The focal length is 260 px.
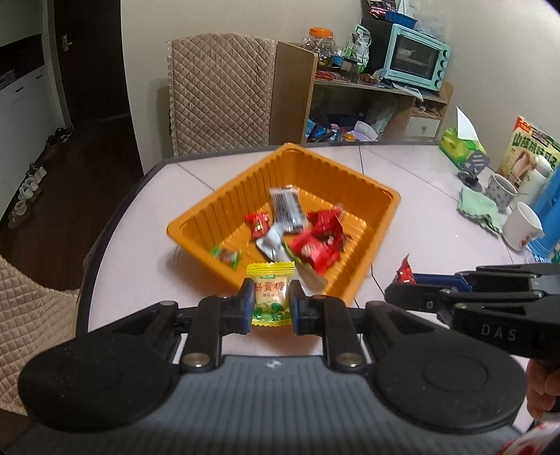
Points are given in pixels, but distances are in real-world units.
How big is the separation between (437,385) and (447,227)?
0.494m

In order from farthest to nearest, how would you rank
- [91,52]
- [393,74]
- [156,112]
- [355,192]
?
[91,52], [156,112], [393,74], [355,192]

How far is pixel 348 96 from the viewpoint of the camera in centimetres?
135.7

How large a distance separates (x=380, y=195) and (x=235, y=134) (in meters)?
0.862

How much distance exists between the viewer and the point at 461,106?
1.045 metres

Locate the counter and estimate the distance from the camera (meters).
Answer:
[420,224], 0.428 meters

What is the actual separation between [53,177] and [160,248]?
2.114m

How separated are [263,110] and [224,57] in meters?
0.295

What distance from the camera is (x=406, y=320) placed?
8.0 cm

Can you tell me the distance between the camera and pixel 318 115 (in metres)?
1.321

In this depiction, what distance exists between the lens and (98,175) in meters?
1.622

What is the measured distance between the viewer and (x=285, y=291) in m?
0.148

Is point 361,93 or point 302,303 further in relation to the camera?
point 361,93

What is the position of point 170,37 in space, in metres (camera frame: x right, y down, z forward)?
(-0.464, -0.827, 0.887)

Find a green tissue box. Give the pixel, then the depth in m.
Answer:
[459,147], 0.607 m

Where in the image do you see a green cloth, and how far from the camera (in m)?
(480, 214), 0.436 m

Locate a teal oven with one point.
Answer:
(415, 56)

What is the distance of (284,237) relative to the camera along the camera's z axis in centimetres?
37.3

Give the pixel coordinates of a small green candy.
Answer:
(226, 256)

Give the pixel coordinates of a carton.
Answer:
(529, 154)

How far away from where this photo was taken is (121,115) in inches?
90.25

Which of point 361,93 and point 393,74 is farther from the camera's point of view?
point 361,93

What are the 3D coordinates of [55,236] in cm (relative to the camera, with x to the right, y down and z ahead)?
(-134.9, 9.1, 119.1)
